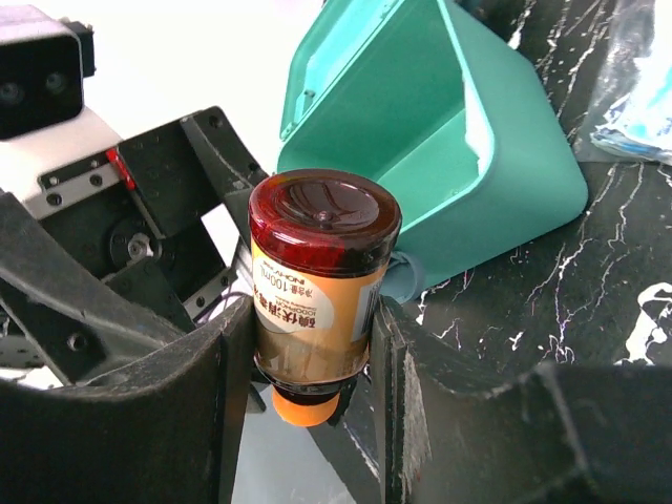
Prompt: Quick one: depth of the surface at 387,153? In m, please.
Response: 0.424 m

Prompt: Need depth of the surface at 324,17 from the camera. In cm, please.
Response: 45.2 cm

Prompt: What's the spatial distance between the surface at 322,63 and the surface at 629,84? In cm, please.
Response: 32.0 cm

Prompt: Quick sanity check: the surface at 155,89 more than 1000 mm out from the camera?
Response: No

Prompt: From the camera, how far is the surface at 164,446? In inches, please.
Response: 2.5 in

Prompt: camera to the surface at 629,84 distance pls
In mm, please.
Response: 247 mm

